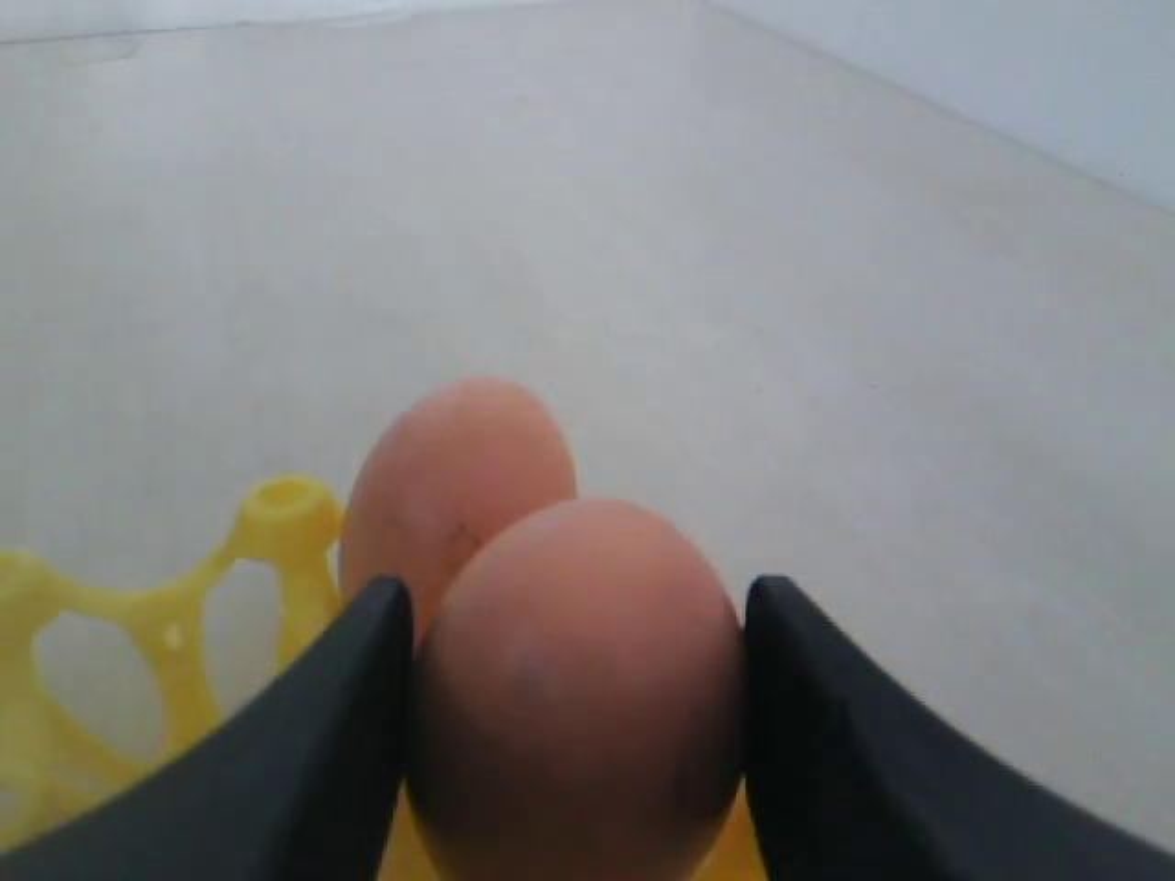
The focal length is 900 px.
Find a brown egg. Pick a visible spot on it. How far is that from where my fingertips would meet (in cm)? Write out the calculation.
Where the fingertips would meet: at (580, 642), depth ≈ 12.0 cm
Brown egg: at (577, 714), depth ≈ 9.5 cm
Ahead = object depth - fingertip depth = 9.5 - 12.0 = -2.5 cm
Right of the fingertips ≈ 0.0 cm
Down from the fingertips ≈ 0.1 cm
Straight-line distance = √(ahead² + right² + down²) = √((-2.5)² + 0.0² + 0.1²) = 2.5 cm
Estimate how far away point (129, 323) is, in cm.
29.8
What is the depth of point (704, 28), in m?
0.648
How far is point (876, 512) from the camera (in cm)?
23.8
